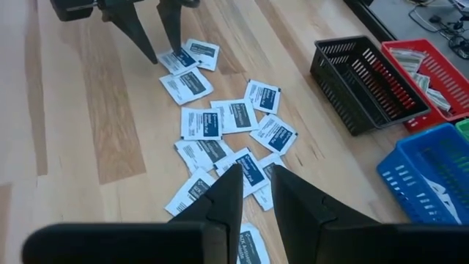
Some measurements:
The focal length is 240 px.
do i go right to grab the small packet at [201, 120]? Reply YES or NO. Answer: NO
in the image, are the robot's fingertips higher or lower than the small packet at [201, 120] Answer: In the image, the robot's fingertips appear lower than the small packet at [201, 120].
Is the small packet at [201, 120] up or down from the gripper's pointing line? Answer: To aim directly at the small packet at [201, 120], the end effector must shift, in its own frame, down.
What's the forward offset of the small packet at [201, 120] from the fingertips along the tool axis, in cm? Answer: About 19.1 centimeters, forward only.
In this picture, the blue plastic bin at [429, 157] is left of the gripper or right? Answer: I'd say right.
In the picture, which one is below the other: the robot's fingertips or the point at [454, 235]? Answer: The point at [454, 235] appears below the robot's fingertips in the picture.
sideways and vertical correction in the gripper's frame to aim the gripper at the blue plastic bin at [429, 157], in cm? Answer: Move the gripper 27.1 centimeters right and 9.8 centimeters down.
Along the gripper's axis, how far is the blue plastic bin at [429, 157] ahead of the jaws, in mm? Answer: Still 213 millimeters.
